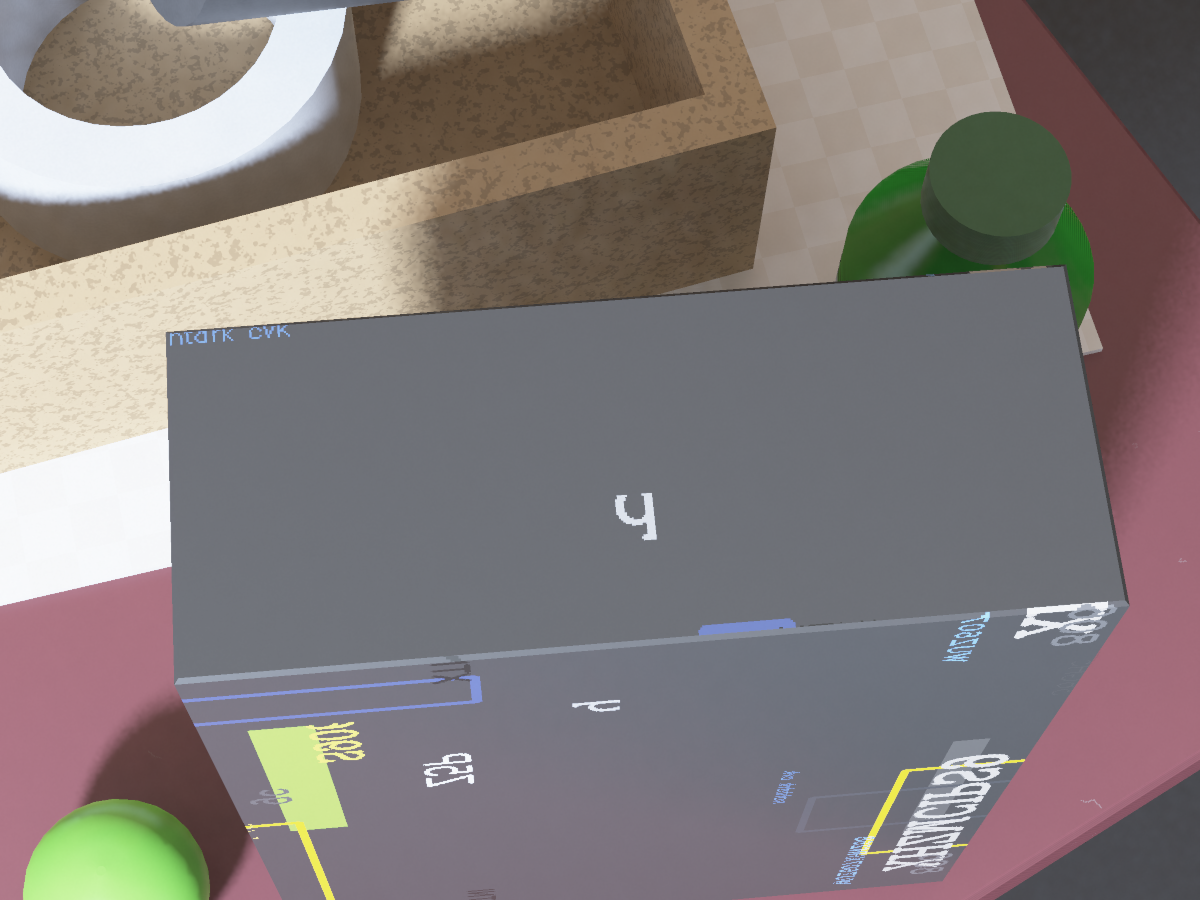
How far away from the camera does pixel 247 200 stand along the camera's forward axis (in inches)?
24.39

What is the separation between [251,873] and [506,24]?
24.7 centimetres

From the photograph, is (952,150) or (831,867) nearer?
(952,150)

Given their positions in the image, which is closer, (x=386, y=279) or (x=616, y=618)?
(x=616, y=618)

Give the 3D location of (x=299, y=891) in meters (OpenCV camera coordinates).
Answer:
(-0.067, 0.098, 0.530)

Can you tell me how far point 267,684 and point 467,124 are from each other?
299 mm

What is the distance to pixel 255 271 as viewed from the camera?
0.563 m

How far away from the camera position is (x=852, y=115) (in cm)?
66.6

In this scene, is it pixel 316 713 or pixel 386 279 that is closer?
pixel 316 713

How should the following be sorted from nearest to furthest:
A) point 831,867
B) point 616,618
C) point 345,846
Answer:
point 616,618, point 345,846, point 831,867

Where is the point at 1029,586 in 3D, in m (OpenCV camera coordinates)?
(0.071, 0.022, 0.393)

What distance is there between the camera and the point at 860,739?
455mm

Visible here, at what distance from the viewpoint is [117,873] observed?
0.540 metres

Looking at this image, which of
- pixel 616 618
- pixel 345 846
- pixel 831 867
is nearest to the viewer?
pixel 616 618

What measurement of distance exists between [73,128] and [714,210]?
0.163 metres

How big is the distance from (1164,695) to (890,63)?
0.194 meters

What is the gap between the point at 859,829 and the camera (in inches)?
20.66

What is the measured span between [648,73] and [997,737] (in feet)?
0.810

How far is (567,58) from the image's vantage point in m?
0.668

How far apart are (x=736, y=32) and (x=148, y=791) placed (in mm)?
237

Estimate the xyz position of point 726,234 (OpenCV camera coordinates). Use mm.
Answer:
(33, -56, 623)

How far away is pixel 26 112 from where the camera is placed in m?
0.603

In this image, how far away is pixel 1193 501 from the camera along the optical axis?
0.625 metres
